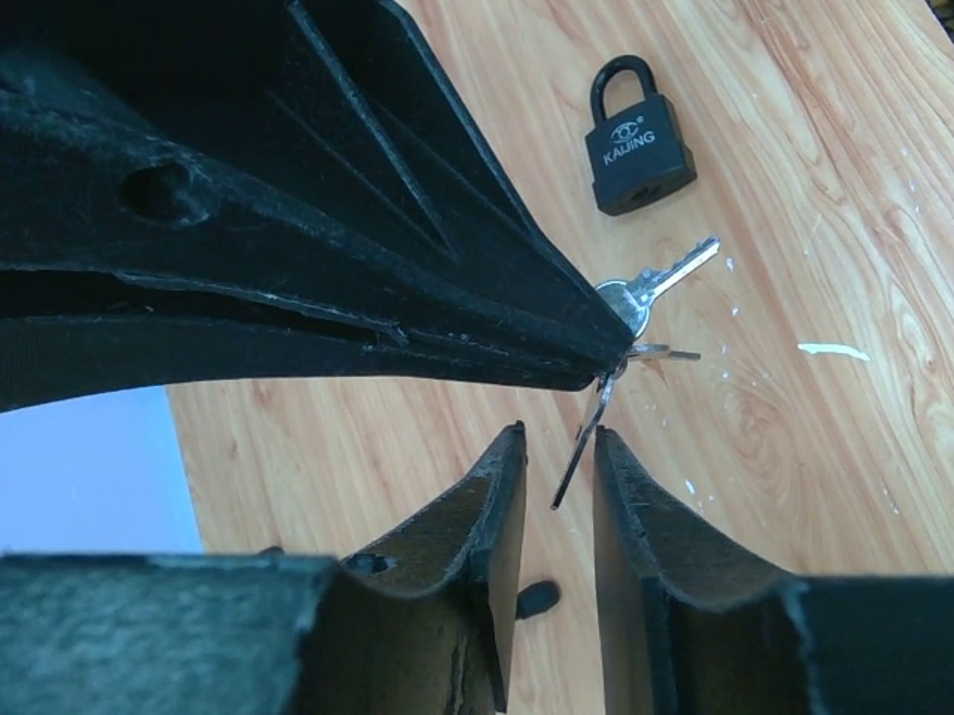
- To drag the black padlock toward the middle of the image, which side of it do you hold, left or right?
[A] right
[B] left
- [B] left
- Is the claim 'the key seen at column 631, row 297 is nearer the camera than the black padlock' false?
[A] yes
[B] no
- [B] no
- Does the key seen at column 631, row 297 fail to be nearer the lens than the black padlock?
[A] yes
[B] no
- [B] no
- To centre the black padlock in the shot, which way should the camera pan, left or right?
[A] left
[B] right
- [B] right
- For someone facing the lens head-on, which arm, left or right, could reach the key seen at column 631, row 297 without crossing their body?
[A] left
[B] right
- [A] left
